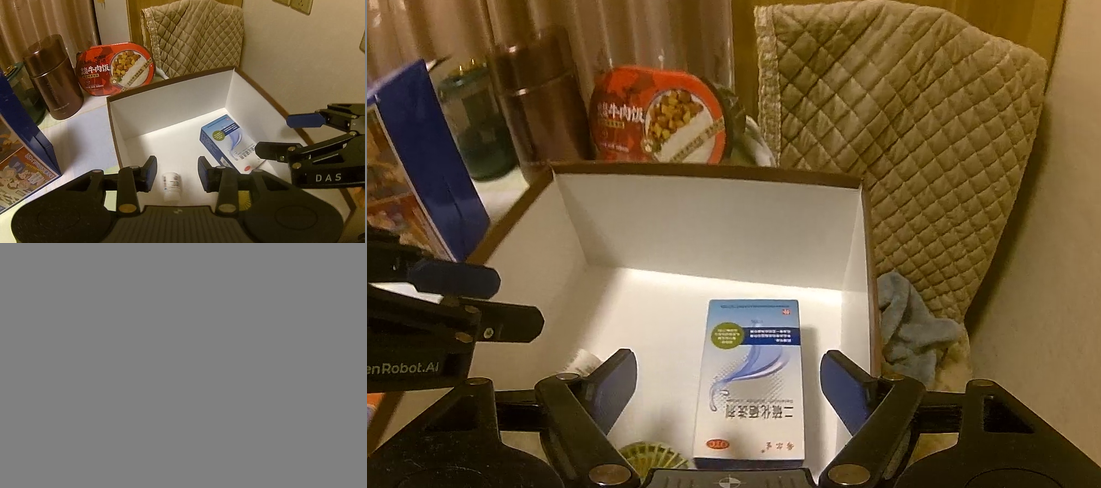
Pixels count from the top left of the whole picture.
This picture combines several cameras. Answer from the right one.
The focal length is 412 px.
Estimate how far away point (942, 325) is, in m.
0.559
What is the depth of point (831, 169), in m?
0.503
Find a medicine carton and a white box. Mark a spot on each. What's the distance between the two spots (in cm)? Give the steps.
Medicine carton: pixel (753, 385), depth ≈ 24.2 cm
White box: pixel (709, 216), depth ≈ 30.9 cm
Gap in the image plane ≈ 11.3 cm
Depth gap = 30.9 - 24.2 = 6.7 cm
Straight-line distance = √(gap in the image plane² + depth gap²) = √(11.3² + 6.7²) = 13.1 cm
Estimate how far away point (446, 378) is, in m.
0.111
